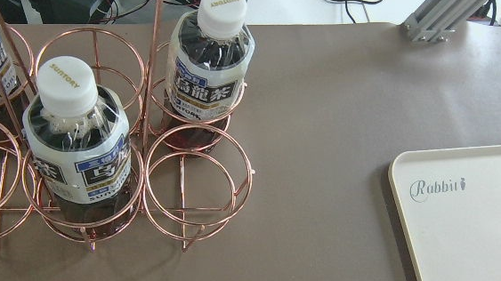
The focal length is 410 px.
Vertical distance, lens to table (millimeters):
421
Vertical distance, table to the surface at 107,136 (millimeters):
183
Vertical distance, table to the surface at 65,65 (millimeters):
216
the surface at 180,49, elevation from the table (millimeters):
175
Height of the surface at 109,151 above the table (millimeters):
176
